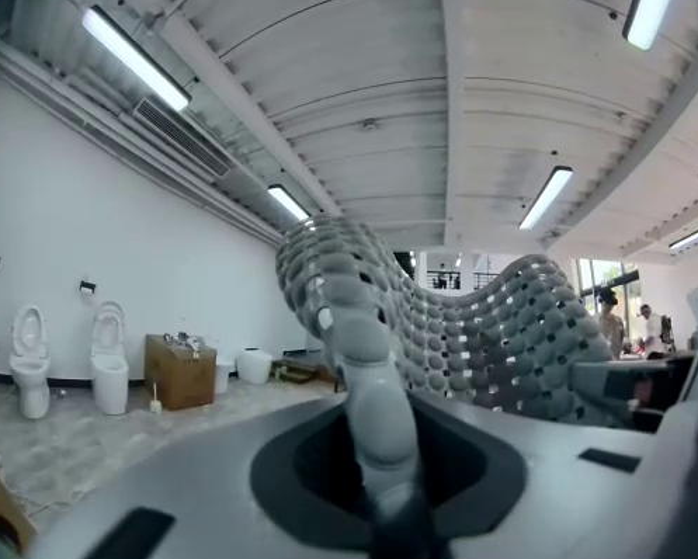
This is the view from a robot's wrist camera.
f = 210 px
Looking at this photo, would you say the surface at (322, 188) is nearer to the camera than the surface at (379, 100)? -> no
Give me the range from the camera to the surface at (207, 420). -> about 5.4 ft
Distance of the surface at (367, 208) from the lens? -> about 10.0 ft
Verify: the surface at (221, 215) has smaller depth from the camera than the surface at (275, 141). -> no
Please tell me the depth of the surface at (233, 242) as seen from the camera. -> about 10.6 ft
